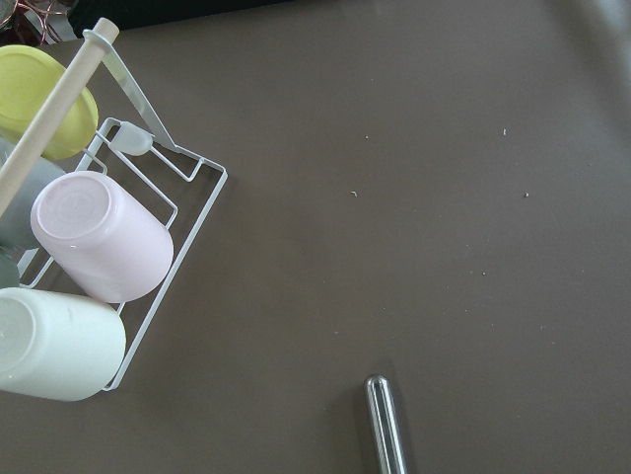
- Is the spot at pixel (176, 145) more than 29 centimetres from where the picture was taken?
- Yes
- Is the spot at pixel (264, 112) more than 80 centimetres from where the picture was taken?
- No
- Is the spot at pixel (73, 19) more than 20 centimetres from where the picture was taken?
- Yes
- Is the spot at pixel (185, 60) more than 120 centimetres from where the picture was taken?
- No
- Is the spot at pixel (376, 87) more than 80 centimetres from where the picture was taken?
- No
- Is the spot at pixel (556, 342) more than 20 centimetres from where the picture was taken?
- Yes
